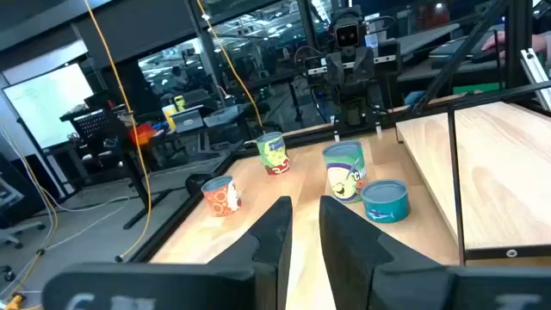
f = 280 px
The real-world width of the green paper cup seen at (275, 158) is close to 5.7 cm.
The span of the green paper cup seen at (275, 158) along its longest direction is 9.8 cm.
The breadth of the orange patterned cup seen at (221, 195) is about 5.8 cm.
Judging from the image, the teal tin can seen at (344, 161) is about 10.1 cm long.
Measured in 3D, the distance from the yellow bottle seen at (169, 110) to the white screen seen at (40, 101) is 242.8 cm.
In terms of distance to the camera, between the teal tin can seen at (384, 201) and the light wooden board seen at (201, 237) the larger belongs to the light wooden board.
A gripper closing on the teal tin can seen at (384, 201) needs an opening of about 5.8 cm.
